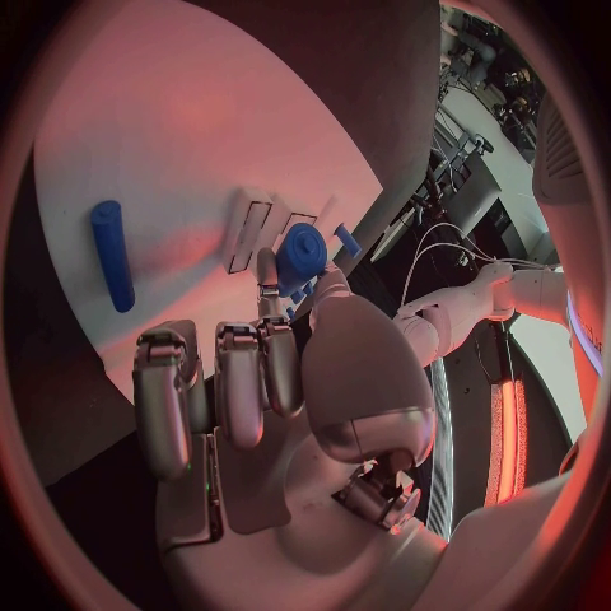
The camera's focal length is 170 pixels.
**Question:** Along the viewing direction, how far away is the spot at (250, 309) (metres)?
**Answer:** 0.24 m from the camera.

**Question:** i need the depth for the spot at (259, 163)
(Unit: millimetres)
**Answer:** The spot at (259, 163) sits about 91 mm away.

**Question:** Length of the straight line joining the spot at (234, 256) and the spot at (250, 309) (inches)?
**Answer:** They're about 5 in apart.

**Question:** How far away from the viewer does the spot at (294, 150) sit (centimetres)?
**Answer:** About 10 cm from the camera.

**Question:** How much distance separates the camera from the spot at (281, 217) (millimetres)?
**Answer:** It's about 119 mm away.

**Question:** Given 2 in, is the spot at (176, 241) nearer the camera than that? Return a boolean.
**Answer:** False

